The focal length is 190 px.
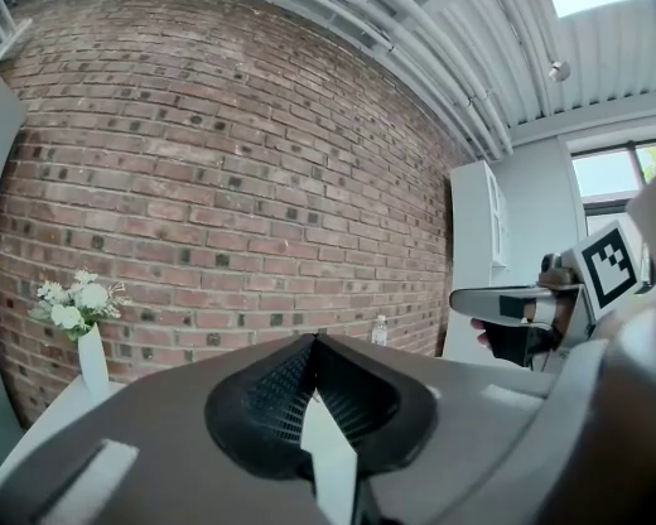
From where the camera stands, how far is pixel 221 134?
465 millimetres

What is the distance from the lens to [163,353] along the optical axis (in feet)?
1.350

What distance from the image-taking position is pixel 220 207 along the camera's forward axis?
0.488 m

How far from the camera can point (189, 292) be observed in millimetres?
455

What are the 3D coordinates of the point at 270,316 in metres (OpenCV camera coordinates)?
(-0.181, 0.173, 0.585)

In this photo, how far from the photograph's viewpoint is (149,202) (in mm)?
380

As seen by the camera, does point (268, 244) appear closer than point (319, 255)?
Yes

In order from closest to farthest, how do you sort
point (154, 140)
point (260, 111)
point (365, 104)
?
point (154, 140), point (260, 111), point (365, 104)

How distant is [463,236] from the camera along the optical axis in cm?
109.6

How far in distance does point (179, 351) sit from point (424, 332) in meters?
1.221

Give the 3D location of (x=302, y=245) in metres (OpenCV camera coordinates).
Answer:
(-0.087, -0.057, 0.636)

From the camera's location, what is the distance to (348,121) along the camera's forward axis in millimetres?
732

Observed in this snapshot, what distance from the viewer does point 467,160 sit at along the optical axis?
1615 millimetres

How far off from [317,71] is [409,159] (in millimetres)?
691

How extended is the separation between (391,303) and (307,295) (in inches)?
18.10

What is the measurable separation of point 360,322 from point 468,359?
0.865m

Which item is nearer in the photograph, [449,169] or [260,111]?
[260,111]

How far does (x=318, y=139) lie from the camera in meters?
0.652

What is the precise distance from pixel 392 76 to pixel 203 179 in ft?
4.719

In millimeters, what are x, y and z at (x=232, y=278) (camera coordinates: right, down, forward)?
(-276, 49, 519)

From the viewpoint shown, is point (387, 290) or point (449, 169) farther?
point (449, 169)

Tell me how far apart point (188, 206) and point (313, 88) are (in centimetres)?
70.6

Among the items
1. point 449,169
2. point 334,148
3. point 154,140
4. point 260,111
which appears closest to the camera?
point 154,140
